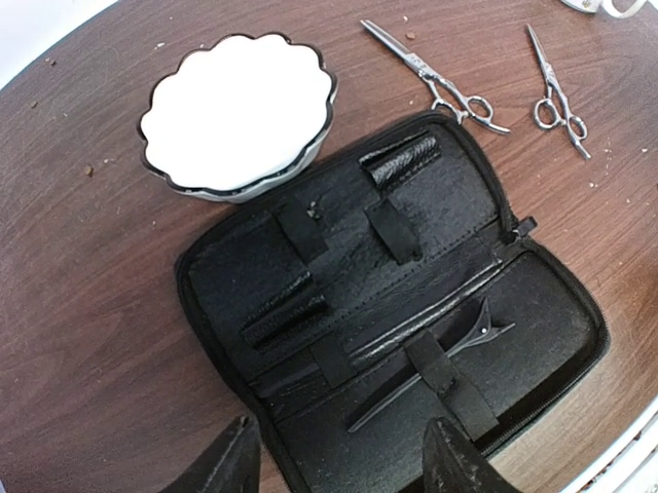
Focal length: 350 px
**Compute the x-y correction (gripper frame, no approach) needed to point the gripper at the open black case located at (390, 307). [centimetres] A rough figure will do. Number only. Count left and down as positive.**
[-3, 3]

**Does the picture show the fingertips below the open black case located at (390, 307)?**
yes

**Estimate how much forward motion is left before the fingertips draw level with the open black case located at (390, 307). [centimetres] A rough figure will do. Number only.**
11

